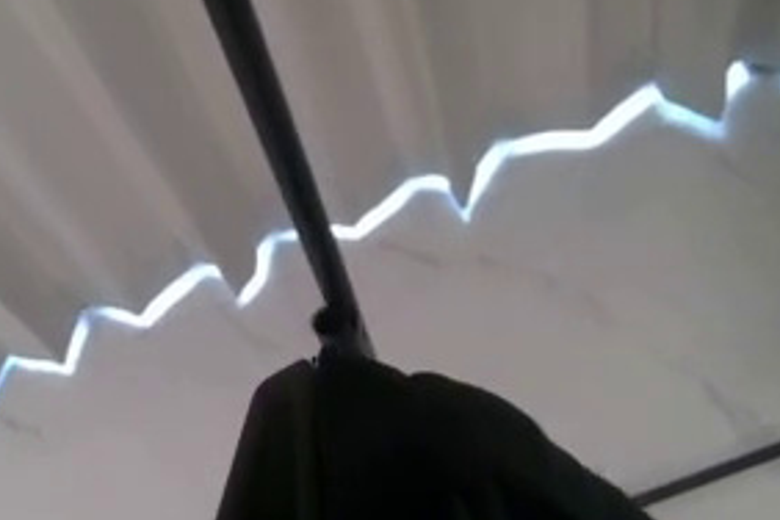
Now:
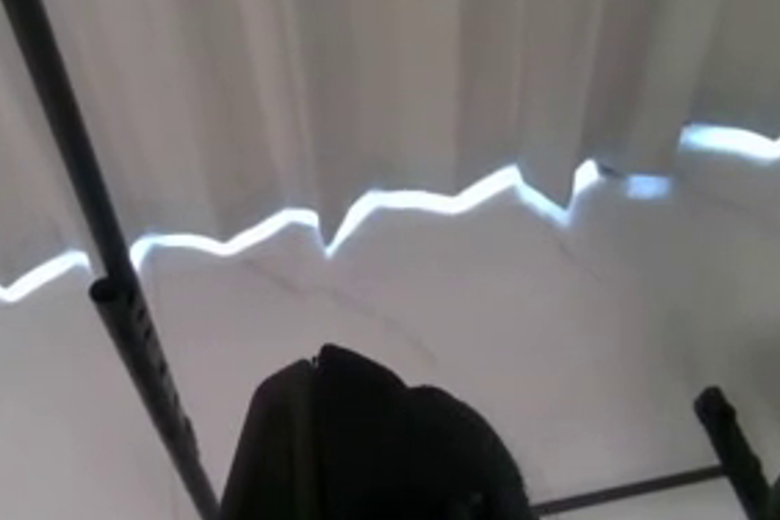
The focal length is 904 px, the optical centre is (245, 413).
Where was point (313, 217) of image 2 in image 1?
[442, 181]
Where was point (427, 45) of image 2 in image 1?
out of view
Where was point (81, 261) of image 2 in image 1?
[211, 273]
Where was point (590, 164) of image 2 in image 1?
[739, 65]
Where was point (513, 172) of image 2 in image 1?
[651, 91]
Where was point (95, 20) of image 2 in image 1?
[194, 25]
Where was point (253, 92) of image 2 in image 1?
[364, 64]
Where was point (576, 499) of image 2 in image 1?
out of view
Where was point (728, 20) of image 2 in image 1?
out of view
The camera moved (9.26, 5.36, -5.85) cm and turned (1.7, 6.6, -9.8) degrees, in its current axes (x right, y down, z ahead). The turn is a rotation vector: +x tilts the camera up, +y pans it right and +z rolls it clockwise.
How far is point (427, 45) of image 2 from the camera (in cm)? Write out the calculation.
Match in image 1: out of view, so can't triangulate
Depth: about 137.4 cm
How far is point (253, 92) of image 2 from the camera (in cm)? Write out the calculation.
Match in image 1: (364, 64)
Lens distortion: small
With the camera's turn undone = (364, 64) rotated by (-1.7, -6.6, 9.8) degrees = (313, 114)
Parallax in x = 313 - 253 = 60 px
Pixels from centre = 313 - 245 = 68 px
Depth = (focal length * move right - pixels from centre * move ahead) / parallax = (904 * 9.26 - 68 * (-5.85)) / 60 = (8371.04 - (-397.8)) / 60 = 8768.84 / 60 = 146.1 cm
